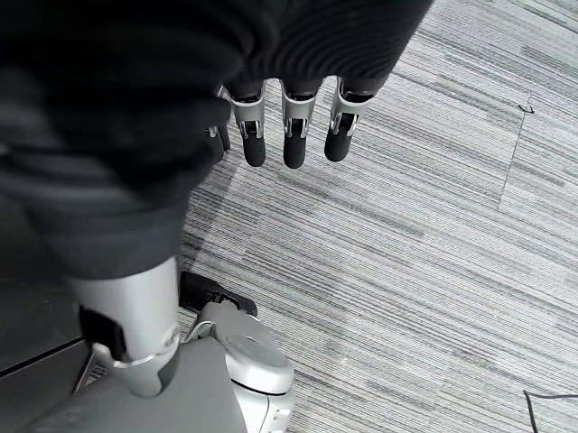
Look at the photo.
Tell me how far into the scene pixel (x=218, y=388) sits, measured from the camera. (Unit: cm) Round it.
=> about 22 cm
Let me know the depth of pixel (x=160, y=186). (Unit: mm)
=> about 64 mm
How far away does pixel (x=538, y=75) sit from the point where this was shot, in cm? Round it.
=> about 61 cm
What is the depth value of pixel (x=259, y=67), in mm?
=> about 77 mm
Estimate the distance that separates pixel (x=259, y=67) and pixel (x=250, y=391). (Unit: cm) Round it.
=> about 26 cm
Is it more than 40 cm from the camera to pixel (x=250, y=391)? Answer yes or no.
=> no
